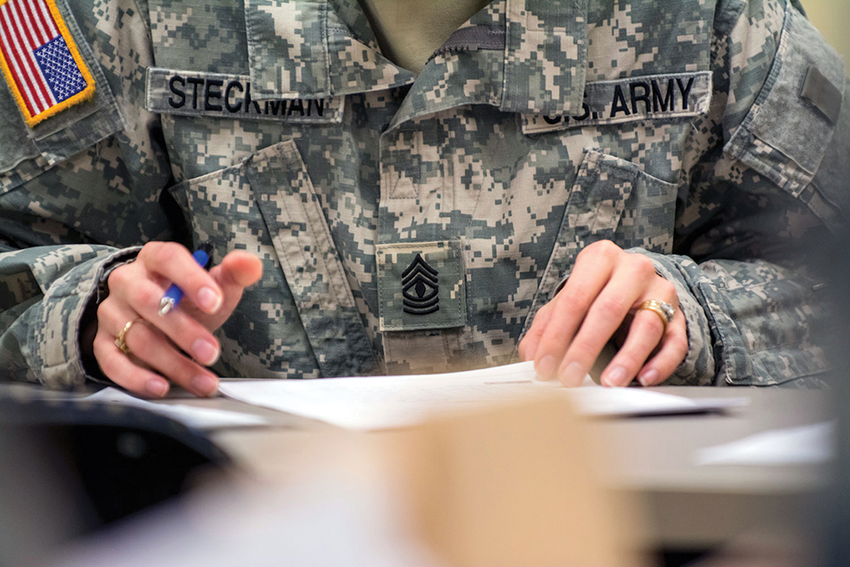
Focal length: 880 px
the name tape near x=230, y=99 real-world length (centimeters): 13.8
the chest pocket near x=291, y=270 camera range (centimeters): 63.7
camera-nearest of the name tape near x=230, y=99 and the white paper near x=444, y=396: white paper
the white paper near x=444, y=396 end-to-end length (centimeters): 24.3
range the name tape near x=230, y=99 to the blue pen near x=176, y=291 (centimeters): 20.1
